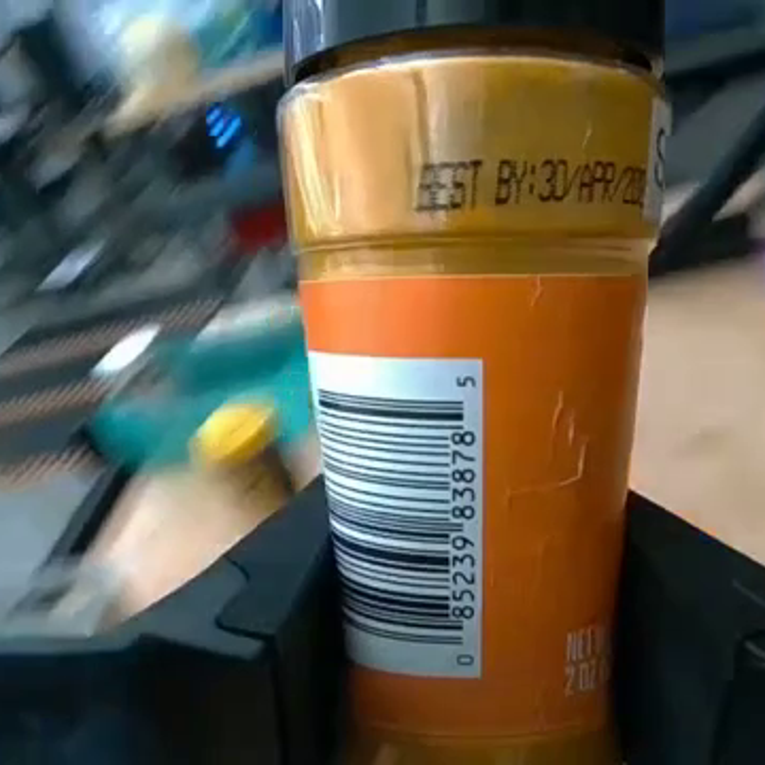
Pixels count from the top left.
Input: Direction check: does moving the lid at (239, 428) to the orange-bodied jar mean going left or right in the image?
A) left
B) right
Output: B
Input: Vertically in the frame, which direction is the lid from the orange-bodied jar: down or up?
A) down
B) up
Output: A
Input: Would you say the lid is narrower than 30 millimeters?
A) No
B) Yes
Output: A
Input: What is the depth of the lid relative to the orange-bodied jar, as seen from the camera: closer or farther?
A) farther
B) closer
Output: A
